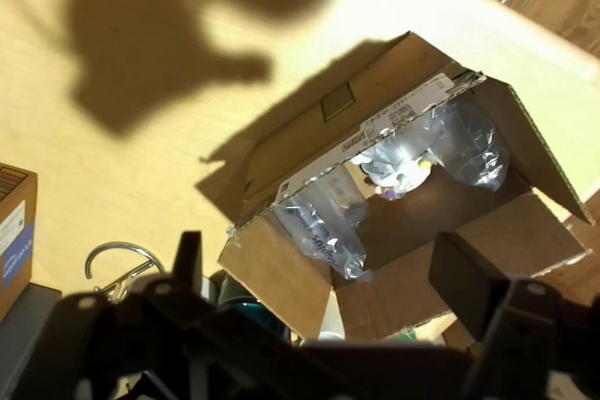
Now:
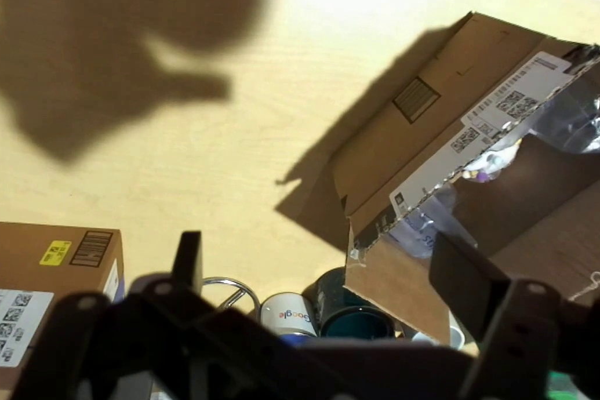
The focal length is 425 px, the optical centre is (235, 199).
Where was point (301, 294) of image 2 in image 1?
[209, 278]
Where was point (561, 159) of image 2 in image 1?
[461, 191]
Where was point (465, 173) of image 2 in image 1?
[377, 189]
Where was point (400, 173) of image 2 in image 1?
[298, 166]
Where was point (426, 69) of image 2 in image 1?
[356, 77]
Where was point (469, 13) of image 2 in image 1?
[407, 32]
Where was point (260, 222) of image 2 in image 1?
[179, 197]
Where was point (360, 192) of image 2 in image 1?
[262, 178]
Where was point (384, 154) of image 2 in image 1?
[294, 147]
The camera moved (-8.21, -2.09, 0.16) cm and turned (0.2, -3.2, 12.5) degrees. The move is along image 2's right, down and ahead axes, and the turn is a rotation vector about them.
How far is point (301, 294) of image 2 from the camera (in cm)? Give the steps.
Same point in image 1: (209, 278)
Lens distortion: small
Without the rotation = (209, 278) rotated by (-0.2, 3.2, -12.5) degrees = (250, 281)
Disparity in x = 250 − 301 = -51 px
Pixels from centre = 250 − 235 = 15 px
Depth = (focal length × move right − pixels from centre × move ahead) ÷ disparity = (425 × (-8.21) − 15 × 0.16) ÷ (-51) = (-3489.25 − 2.4) ÷ (-51) = -3491.65 ÷ (-51) = 68.5 cm
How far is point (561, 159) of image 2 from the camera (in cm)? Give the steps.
Same point in image 1: (461, 191)
Lens distortion: small
Without the rotation = (461, 191) rotated by (-0.2, 3.2, -12.5) degrees = (485, 139)
Disparity in x = 485 − 561 = -76 px
Pixels from centre = 485 − 235 = 250 px
Depth = (focal length × move right − pixels from centre × move ahead) ÷ disparity = (425 × (-8.21) − 250 × 0.16) ÷ (-76) = (-3489.25 − 40) ÷ (-76) = -3529.25 ÷ (-76) = 46.4 cm
